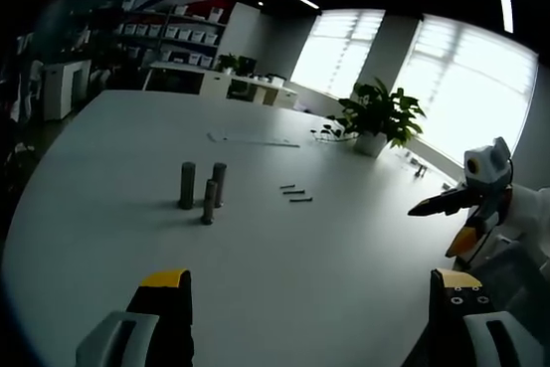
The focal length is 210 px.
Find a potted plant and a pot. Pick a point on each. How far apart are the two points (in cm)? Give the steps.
Potted plant: pixel (383, 116), depth ≈ 86.9 cm
Pot: pixel (369, 144), depth ≈ 92.1 cm
Difference across the image ≈ 13.5 cm
Depth difference = 92.1 - 86.9 = 5.2 cm
Distance = sqrt(difference across the image^2 + depth difference^2) = sqrt(13.5^2 + 5.2^2) = 14.5 cm
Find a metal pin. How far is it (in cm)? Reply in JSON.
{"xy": [188, 169], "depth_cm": 23.9}
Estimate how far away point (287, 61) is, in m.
4.252
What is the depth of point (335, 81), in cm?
334.6
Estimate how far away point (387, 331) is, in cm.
19.6
